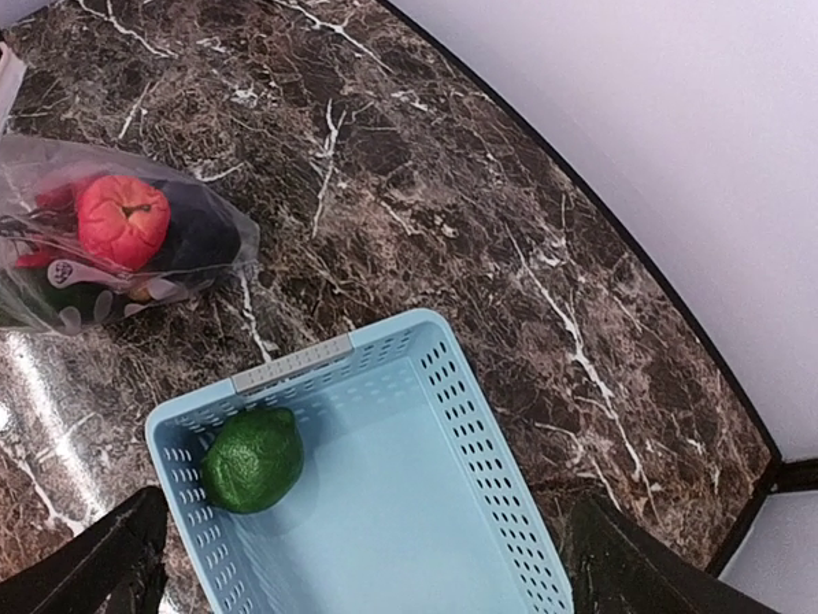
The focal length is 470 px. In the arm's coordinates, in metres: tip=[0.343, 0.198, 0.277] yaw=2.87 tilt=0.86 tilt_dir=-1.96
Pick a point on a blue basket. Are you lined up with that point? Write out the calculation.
Blue basket: pixel (411, 514)
Going straight down, the gripper lands at: (320, 489)
Offset right in the picture: about 0.070 m
Offset up in the picture: about -0.021 m
Picture right, in the arm's axes = (cos(yaw), sin(yaw)) = (cos(2.87), sin(2.87)) = (-0.963, 0.268)
Picture up, in the arm's axes = (-sin(yaw), cos(yaw)) = (-0.268, -0.963)
Move = offset right * picture right + offset up * picture up = 0.070 * (-0.963, 0.268) + (-0.021) * (-0.268, -0.963) = (-0.062, 0.039) m
Goal = tip + move = (0.343, 0.198) + (-0.062, 0.039) = (0.281, 0.237) m
Length of the move = sqrt((-0.062)^2 + 0.039^2) = 0.073 m
Lined up (within 0.02 m)? 0.073 >= 0.02, so no
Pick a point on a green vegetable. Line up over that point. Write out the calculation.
Green vegetable: pixel (252, 463)
Going straight down, the gripper lands at: (320, 489)
Offset right in the picture: about -0.046 m
Offset up in the picture: about 0.016 m
Picture right, in the arm's axes = (cos(yaw), sin(yaw)) = (cos(2.87), sin(2.87)) = (-0.963, 0.268)
Picture up, in the arm's axes = (-sin(yaw), cos(yaw)) = (-0.268, -0.963)
Move = offset right * picture right + offset up * picture up = -0.046 * (-0.963, 0.268) + 0.016 * (-0.268, -0.963) = (0.040, -0.028) m
Goal = tip + move = (0.343, 0.198) + (0.040, -0.028) = (0.383, 0.170) m
Length of the move = sqrt(0.040^2 + (-0.028)^2) = 0.049 m
Lined up already (within 0.02 m)? 0.049 >= 0.02, so no
